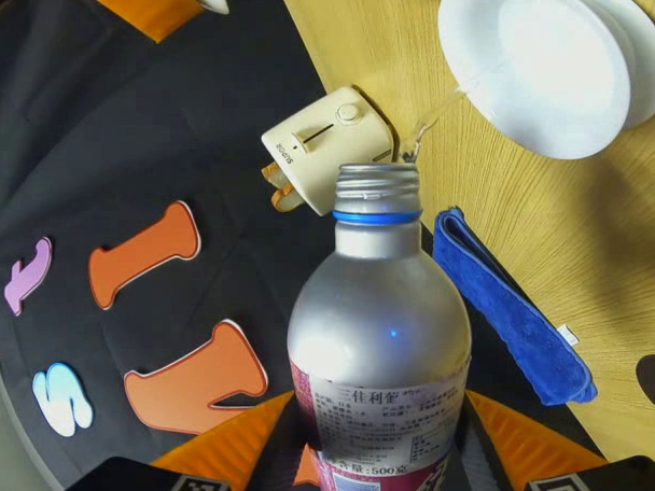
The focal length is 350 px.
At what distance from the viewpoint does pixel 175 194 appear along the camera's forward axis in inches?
22.93

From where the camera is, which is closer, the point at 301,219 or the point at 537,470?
the point at 537,470

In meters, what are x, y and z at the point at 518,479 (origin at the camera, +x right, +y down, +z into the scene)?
(0.051, 0.076, 0.064)

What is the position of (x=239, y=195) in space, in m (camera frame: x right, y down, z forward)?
(-0.152, -0.097, 0.574)

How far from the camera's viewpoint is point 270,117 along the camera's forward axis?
0.571 metres

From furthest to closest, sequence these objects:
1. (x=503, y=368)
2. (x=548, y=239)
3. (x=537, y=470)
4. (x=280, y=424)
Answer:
(x=503, y=368)
(x=548, y=239)
(x=280, y=424)
(x=537, y=470)

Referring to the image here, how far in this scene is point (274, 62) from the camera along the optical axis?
568 mm

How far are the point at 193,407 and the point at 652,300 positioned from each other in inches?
25.57

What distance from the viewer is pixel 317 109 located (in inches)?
17.37

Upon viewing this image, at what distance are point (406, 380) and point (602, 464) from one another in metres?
0.073

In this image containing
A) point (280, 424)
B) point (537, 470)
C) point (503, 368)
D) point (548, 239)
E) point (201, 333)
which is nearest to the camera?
point (537, 470)

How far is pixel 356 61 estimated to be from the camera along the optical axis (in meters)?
0.388

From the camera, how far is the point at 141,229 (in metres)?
0.587

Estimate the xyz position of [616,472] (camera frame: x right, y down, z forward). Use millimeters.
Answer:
(75, 70, 47)

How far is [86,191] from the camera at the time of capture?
23.31 inches

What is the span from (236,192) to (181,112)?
22.5cm

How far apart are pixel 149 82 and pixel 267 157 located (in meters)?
0.352

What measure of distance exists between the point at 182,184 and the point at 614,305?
64.6cm

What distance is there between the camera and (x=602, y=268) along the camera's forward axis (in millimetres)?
198

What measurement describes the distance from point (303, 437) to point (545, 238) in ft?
0.878

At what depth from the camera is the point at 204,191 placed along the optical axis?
22.76 inches

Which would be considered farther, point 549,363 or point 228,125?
point 228,125

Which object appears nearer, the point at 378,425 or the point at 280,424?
the point at 378,425
